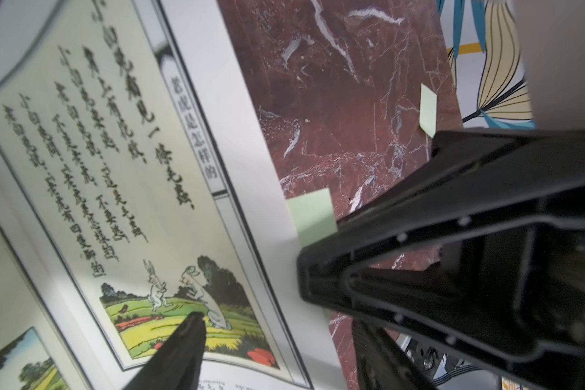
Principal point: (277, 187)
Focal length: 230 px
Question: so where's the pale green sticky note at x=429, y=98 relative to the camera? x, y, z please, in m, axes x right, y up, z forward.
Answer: (0.252, 0.140, 0.384)

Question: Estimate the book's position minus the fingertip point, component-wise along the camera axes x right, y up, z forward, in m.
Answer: (-0.055, 0.067, -0.022)

